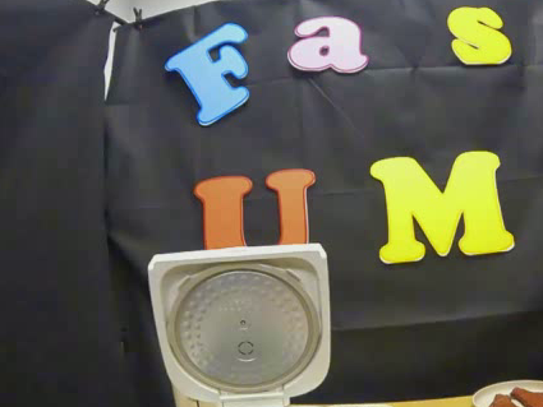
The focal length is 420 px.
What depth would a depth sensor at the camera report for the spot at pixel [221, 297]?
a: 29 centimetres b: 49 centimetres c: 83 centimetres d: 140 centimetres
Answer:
b
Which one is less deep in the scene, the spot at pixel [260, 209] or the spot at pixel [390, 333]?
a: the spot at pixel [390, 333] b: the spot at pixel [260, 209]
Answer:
a
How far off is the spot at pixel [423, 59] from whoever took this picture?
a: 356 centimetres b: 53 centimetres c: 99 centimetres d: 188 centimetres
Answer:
c
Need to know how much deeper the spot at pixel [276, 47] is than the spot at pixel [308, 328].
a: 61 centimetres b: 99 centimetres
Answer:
a
